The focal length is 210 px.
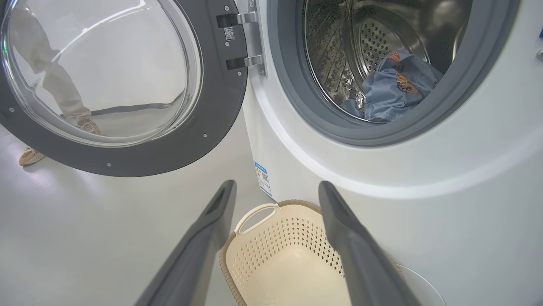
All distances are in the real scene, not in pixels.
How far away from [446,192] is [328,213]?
246 mm

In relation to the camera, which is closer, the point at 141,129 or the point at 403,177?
the point at 403,177

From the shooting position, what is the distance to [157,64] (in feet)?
1.211

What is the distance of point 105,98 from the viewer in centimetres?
36.3

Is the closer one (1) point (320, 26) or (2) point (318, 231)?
(2) point (318, 231)

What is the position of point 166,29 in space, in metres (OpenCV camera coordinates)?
(-0.177, -0.236, 0.348)

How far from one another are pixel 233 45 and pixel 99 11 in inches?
8.58

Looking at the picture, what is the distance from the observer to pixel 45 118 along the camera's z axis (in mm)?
331

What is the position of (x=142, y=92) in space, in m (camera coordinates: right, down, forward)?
(-0.236, -0.140, 0.383)

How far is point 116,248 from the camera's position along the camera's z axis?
0.600m

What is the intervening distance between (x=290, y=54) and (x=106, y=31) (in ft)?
1.037

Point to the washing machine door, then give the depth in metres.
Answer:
[212,128], 0.474 metres

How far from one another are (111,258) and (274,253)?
46.0cm

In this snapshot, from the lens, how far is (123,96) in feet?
1.223

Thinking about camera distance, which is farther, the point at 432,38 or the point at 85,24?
the point at 432,38

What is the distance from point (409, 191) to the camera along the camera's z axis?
294 mm

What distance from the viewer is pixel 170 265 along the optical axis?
0.064m

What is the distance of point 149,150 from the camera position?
1.470ft
